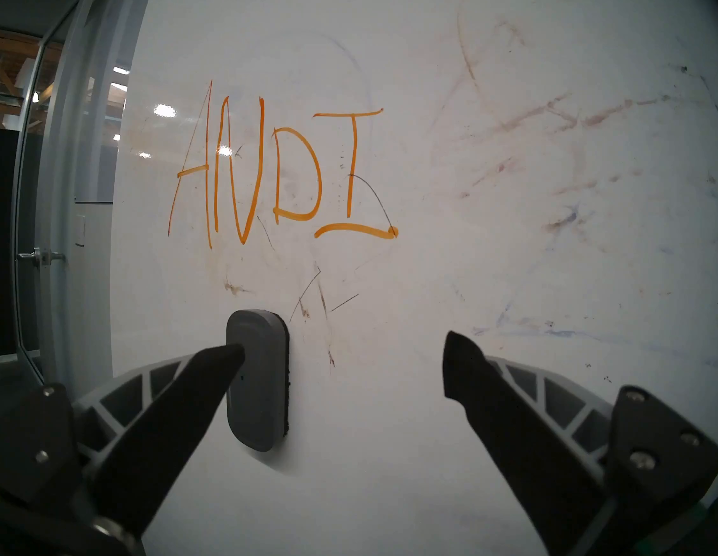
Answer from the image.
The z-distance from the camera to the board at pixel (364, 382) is 0.24 metres.
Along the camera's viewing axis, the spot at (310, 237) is 0.25 metres out.
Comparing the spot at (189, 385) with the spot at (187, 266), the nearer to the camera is the spot at (189, 385).
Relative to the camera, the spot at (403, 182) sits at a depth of 0.21 metres.
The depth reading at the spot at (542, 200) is 0.18 metres.
